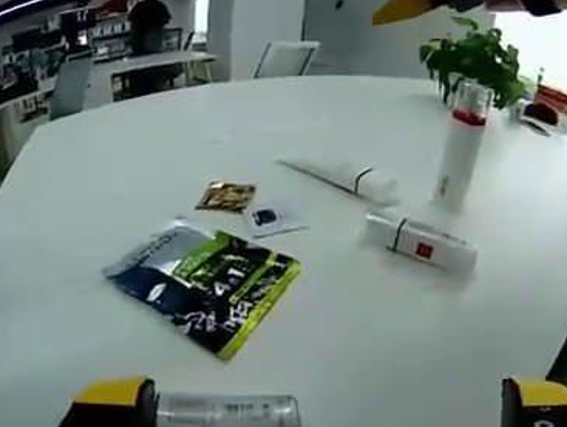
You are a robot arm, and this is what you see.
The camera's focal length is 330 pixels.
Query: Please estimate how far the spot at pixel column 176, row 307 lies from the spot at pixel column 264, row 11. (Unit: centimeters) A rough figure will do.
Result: 299
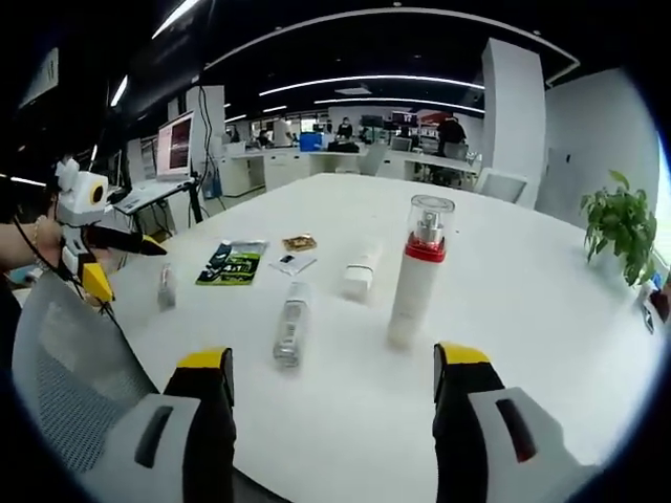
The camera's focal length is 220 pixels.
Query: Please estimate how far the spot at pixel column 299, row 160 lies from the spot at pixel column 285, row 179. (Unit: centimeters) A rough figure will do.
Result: 36
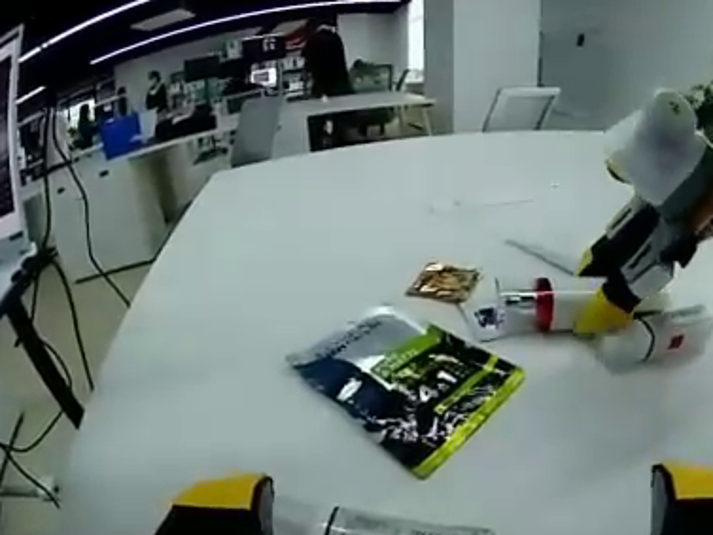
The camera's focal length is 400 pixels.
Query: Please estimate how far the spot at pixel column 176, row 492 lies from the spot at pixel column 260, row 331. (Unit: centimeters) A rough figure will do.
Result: 18
